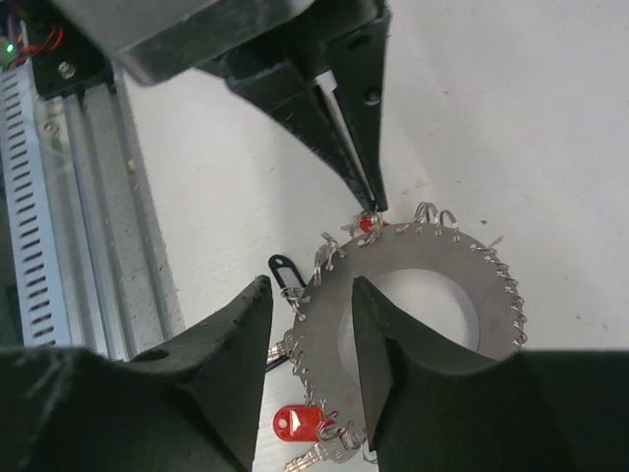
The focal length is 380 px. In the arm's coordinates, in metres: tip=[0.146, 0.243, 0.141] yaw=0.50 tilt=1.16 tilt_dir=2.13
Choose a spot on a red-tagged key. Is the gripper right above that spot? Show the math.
Red-tagged key: pixel (296, 422)
Going straight down, the gripper lands at: (329, 304)
Error right in the image: about -0.026 m
Error up in the image: about -0.072 m
Image right, in the arm's axes = (cos(yaw), sin(yaw)) = (cos(0.50), sin(0.50)) = (0.878, 0.479)
Image up, in the arm's axes = (-sin(yaw), cos(yaw)) = (-0.479, 0.878)
Move = error right * image right + error up * image up = -0.026 * (0.878, 0.479) + (-0.072) * (-0.479, 0.878) = (0.012, -0.076) m
Goal = tip + move = (0.146, 0.243) + (0.012, -0.076) = (0.158, 0.167) m
Distance to move = sqrt(0.012^2 + (-0.076)^2) = 0.077 m
Lined up (within 0.02 m)? 0.077 >= 0.02, so no
